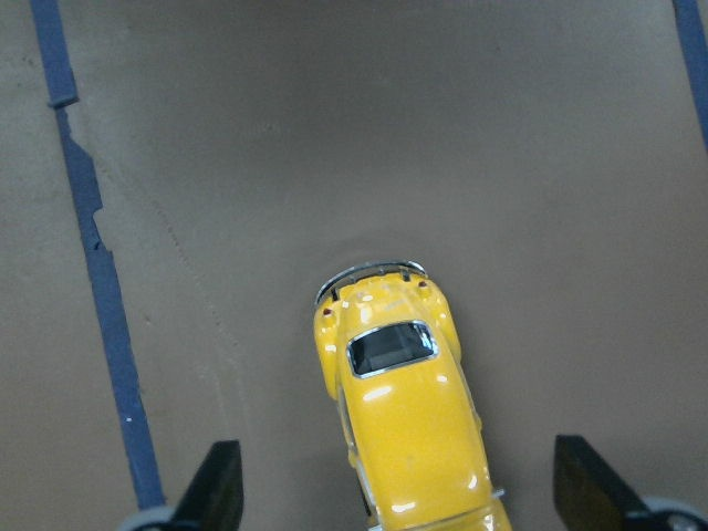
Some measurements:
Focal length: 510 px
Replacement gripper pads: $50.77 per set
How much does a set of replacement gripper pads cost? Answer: A set of replacement gripper pads costs $50.77.
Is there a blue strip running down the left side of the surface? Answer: Yes, there is.
Please tell me the depth of the yellow beetle car @ column 403, row 410 as seen from the camera. [cm] Answer: 15.4
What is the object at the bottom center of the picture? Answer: It is a yellow toy car, shaped like a classic Beetle.
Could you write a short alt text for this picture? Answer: A yellow toy car sits on a brownish-grey surface marked with strips of blue tape, between two dark gripper fingers.
